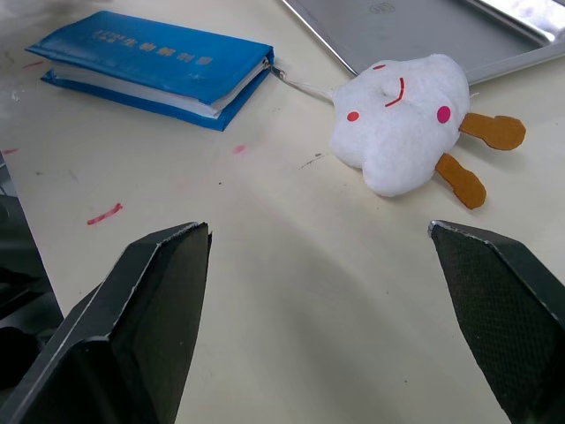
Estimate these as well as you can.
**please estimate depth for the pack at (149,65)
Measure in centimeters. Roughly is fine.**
approx. 25 centimeters

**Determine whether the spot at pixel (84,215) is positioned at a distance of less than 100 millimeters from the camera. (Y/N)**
N

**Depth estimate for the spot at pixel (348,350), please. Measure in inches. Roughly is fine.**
approx. 6 inches

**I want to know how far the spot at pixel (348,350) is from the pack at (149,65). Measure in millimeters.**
approx. 229 millimeters

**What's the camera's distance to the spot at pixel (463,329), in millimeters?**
approx. 87 millimeters

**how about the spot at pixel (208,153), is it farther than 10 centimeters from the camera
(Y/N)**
Y

